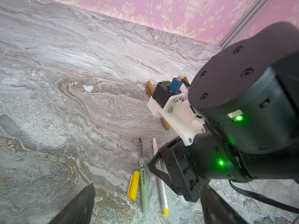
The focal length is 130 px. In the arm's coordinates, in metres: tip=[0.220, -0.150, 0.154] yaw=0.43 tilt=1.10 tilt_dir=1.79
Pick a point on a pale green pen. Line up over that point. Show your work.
Pale green pen: at (143, 183)
Going straight down, the gripper lands at: (110, 203)
Error right in the image ~ 0.051 m
Error up in the image ~ 0.026 m
Image right, in the arm's axes = (cos(yaw), sin(yaw)) = (cos(0.43), sin(0.43)) = (0.909, 0.417)
Image up, in the arm's axes = (-sin(yaw), cos(yaw)) = (-0.417, 0.909)
Move = error right * image right + error up * image up = 0.051 * (0.909, 0.417) + 0.026 * (-0.417, 0.909) = (0.036, 0.045) m
New position = tip + move = (0.220, -0.150) + (0.036, 0.045) = (0.256, -0.105) m
Length of the move = sqrt(0.036**2 + 0.045**2) = 0.058 m
Lined up to begin with (within 0.02 m)? 0.058 >= 0.02, so no
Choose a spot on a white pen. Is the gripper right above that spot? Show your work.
White pen: at (162, 192)
Going straight down, the gripper lands at: (110, 203)
Error right in the image ~ 0.090 m
Error up in the image ~ 0.016 m
Image right, in the arm's axes = (cos(yaw), sin(yaw)) = (cos(0.43), sin(0.43)) = (0.909, 0.417)
Image up, in the arm's axes = (-sin(yaw), cos(yaw)) = (-0.417, 0.909)
Move = error right * image right + error up * image up = 0.090 * (0.909, 0.417) + 0.016 * (-0.417, 0.909) = (0.075, 0.052) m
New position = tip + move = (0.220, -0.150) + (0.075, 0.052) = (0.295, -0.098) m
Length of the move = sqrt(0.075**2 + 0.052**2) = 0.091 m
Lined up (within 0.02 m)? 0.091 >= 0.02, so no
